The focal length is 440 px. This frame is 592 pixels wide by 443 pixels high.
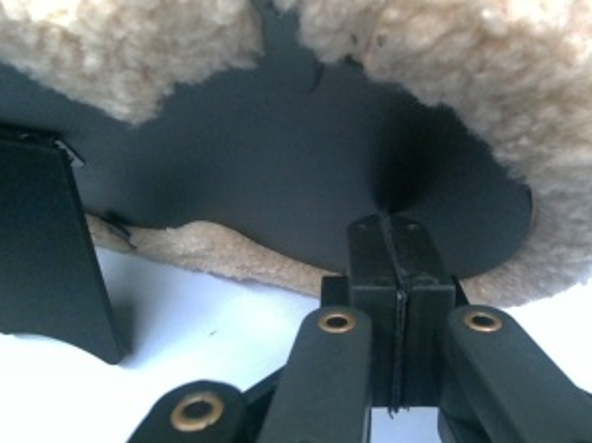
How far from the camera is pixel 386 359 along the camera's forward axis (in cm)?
7.8

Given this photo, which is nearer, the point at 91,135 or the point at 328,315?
the point at 328,315

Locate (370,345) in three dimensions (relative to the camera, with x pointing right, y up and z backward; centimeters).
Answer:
(1.1, -1.8, -6.2)

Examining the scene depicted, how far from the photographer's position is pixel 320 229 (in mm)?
120

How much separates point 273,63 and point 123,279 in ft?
0.444

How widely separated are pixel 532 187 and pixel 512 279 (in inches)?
1.39

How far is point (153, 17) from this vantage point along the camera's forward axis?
0.208 ft

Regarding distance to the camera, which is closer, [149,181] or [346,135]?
[346,135]

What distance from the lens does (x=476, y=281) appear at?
0.114m

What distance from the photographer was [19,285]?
15.1 cm

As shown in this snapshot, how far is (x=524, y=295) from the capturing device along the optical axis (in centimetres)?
10.3

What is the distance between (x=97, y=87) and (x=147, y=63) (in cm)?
1.1

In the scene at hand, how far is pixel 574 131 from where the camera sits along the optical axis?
0.199 ft

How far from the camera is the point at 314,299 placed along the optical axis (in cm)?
16.5

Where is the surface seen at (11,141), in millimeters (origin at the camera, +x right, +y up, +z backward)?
(-62, 18, -104)

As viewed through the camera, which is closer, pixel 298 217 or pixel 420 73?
pixel 420 73

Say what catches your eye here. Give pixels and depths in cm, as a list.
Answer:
- black backing (223, 185): 10.9 cm

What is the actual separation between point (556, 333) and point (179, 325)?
5.29 inches
